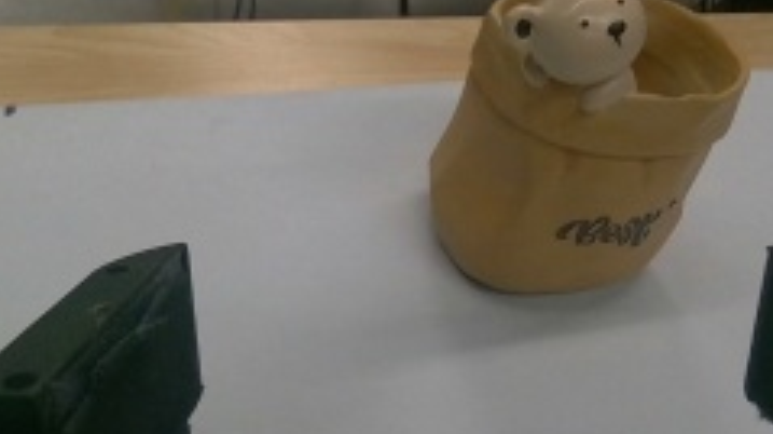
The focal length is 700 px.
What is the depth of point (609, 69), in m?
0.17
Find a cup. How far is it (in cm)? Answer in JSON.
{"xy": [583, 153], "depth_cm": 19.1}
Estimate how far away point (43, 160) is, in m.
0.25
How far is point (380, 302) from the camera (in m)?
0.22
